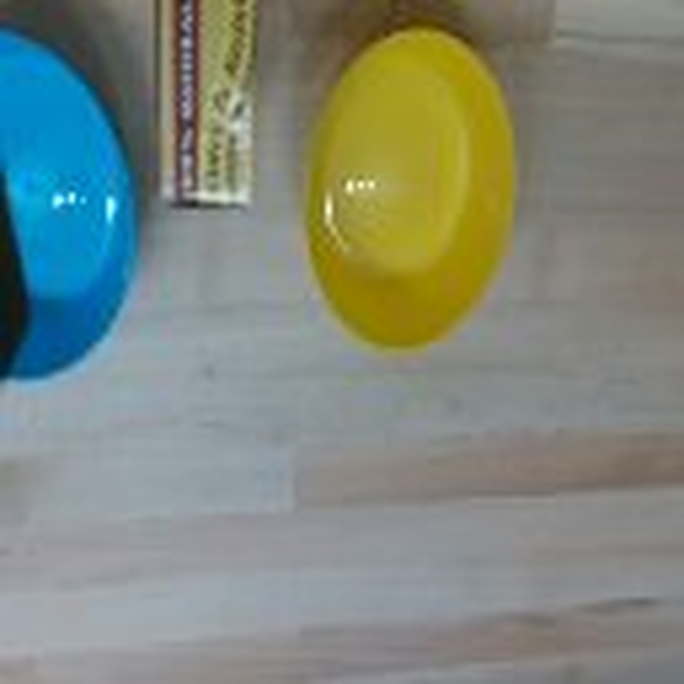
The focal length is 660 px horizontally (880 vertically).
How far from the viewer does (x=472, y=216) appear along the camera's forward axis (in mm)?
395

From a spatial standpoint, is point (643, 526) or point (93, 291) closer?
point (93, 291)

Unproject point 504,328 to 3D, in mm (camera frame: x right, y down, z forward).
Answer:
(106, -6, 432)

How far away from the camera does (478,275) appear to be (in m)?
0.39

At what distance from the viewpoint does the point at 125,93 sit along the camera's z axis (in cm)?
34.6

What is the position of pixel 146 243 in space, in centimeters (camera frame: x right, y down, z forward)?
(-11.0, -4.1, 37.2)

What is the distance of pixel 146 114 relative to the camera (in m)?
0.35

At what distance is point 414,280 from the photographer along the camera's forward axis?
0.40m

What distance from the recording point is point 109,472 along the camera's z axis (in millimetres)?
410

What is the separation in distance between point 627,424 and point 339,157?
0.842 feet

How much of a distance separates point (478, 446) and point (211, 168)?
274mm

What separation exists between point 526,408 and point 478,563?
97 mm

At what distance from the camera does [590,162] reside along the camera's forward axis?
40.9 centimetres

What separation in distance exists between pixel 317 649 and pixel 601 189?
0.30 m

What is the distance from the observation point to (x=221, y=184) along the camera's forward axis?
0.25 m

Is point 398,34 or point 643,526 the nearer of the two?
point 398,34

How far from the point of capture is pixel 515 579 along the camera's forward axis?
49.5 centimetres

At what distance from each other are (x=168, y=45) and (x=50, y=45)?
0.451 ft

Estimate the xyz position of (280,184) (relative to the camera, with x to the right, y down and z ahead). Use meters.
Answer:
(-0.036, -0.067, 0.377)

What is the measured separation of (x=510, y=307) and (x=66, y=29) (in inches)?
11.12
